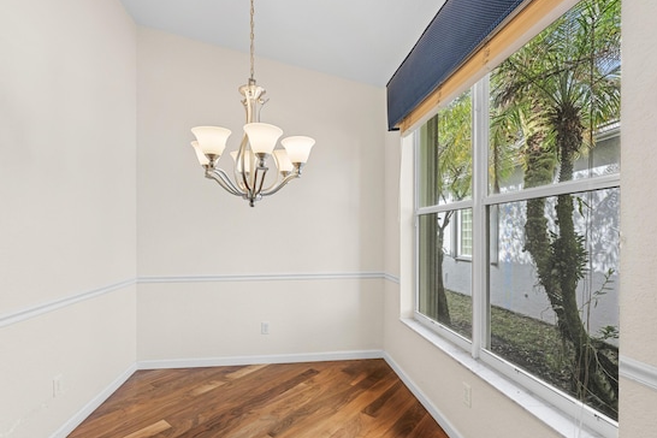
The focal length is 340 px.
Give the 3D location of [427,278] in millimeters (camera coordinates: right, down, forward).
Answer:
(791, 481, 2763)

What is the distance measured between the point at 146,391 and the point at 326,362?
1532mm

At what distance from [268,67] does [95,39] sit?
1.37 metres

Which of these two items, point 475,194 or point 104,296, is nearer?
point 475,194

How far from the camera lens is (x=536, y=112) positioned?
163cm

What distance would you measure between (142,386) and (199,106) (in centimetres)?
242

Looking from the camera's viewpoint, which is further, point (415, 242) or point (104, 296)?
point (415, 242)

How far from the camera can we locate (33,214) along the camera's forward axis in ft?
5.94

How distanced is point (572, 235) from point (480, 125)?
851mm

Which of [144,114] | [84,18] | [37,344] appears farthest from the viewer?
[144,114]

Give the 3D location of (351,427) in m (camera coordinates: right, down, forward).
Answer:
(0.15, 1.33, 2.14)

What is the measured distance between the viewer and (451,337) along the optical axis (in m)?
2.29

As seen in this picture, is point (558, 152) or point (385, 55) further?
point (385, 55)

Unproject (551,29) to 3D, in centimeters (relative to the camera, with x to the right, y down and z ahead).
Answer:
(96, -82, 156)

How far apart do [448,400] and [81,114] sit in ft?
9.77

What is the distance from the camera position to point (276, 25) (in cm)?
271

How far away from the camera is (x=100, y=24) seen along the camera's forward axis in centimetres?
249

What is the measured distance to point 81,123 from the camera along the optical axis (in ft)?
7.45

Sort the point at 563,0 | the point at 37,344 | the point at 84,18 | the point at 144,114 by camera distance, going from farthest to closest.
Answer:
1. the point at 144,114
2. the point at 84,18
3. the point at 37,344
4. the point at 563,0

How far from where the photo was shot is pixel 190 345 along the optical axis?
305 cm

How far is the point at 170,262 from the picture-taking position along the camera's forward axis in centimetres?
303

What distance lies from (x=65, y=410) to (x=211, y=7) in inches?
116

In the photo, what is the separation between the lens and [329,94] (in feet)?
11.0
